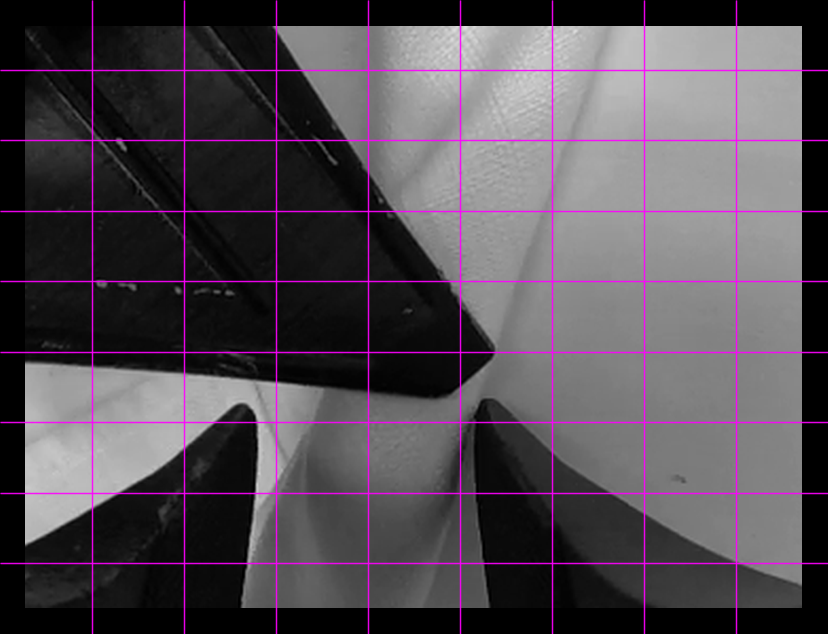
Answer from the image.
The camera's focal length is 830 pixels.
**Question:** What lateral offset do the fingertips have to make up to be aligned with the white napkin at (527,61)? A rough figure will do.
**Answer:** right 3 cm

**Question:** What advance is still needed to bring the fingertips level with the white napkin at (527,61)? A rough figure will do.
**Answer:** approximately 4 cm

